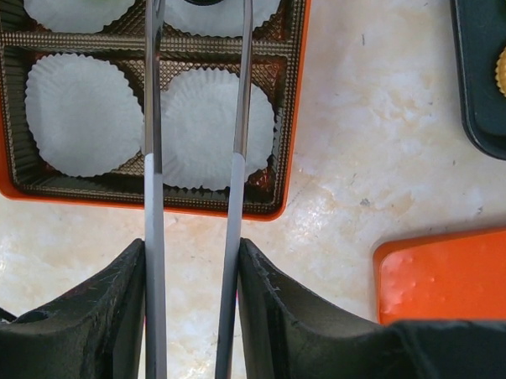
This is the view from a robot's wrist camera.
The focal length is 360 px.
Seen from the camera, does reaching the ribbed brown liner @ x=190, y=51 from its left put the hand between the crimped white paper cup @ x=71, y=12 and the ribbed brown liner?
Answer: yes
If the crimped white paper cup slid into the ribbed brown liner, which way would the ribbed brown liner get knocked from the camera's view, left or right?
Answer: right
